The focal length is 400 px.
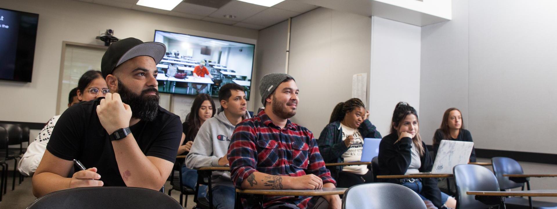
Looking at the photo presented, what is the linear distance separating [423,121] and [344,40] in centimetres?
151

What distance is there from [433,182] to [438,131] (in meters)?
1.61

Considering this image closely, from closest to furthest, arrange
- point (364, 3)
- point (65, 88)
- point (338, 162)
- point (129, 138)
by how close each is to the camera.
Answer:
1. point (129, 138)
2. point (338, 162)
3. point (364, 3)
4. point (65, 88)

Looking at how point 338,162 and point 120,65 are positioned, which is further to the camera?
point 338,162

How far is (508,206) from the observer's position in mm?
3152

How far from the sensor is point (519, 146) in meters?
4.33

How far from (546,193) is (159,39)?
5.76 m

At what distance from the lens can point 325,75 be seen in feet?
19.5

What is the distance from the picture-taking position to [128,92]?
1479 millimetres

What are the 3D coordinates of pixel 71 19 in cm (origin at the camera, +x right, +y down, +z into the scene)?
(-323, -132, 631)

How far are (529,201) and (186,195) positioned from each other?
2847 mm

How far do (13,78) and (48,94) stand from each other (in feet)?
1.65

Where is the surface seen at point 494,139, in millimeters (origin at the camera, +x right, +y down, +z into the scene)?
(2438, 398, 4570)

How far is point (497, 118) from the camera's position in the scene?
14.9 feet

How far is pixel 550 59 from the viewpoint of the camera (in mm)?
4148

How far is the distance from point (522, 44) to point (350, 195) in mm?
3797

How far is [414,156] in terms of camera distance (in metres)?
3.21

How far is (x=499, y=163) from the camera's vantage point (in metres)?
3.86

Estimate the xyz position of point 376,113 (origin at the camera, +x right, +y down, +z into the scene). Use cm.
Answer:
(119, 11, 495)

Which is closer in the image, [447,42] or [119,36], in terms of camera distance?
[447,42]

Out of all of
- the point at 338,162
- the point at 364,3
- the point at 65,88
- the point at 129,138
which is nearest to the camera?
the point at 129,138

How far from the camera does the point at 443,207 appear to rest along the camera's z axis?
10.5 ft
